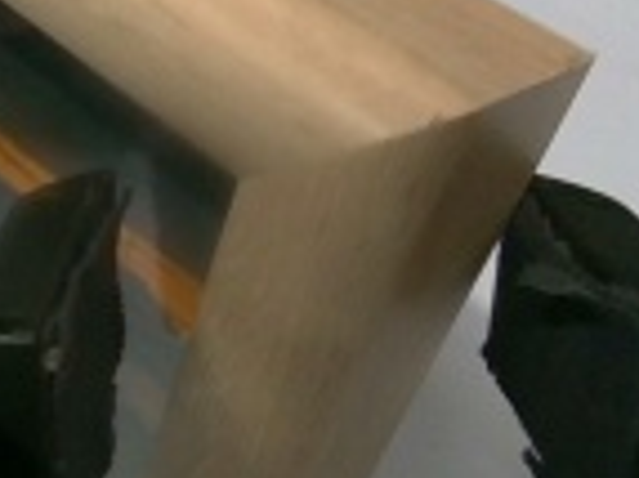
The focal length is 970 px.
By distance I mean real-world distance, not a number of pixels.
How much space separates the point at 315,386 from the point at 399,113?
2.4 cm

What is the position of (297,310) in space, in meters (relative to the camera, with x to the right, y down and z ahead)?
(-0.002, 0.005, 0.074)

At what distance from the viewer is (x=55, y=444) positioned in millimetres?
69

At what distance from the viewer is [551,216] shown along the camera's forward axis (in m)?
0.092

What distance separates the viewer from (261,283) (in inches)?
2.95

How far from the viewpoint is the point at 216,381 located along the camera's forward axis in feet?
0.272

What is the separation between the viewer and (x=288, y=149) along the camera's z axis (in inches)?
2.75

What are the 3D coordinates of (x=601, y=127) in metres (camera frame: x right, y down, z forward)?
(0.069, -0.028, 0.248)

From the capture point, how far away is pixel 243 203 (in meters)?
0.074

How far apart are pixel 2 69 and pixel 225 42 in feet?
0.123

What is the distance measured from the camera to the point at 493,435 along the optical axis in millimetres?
194

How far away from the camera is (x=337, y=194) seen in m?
0.069

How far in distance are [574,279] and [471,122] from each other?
0.020 m

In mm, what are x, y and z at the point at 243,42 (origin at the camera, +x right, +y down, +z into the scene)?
(-6, -15, 72)

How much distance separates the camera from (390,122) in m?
0.068

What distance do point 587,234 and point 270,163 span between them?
1.28 inches
